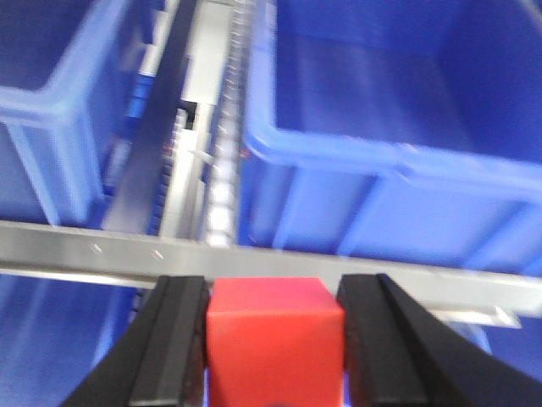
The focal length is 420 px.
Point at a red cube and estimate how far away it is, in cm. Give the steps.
Pixel: (275, 341)
Endpoints: (207, 342), (343, 342)
Apparent size = 343 − 207 = 136 px
Actual size ≈ 3.3 cm
Depth = focal length × actual size / apparent size = 420 × 3.3 / 136 = 10.2 cm
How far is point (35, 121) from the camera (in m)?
0.286
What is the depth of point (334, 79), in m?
0.669
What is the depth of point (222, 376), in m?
0.103
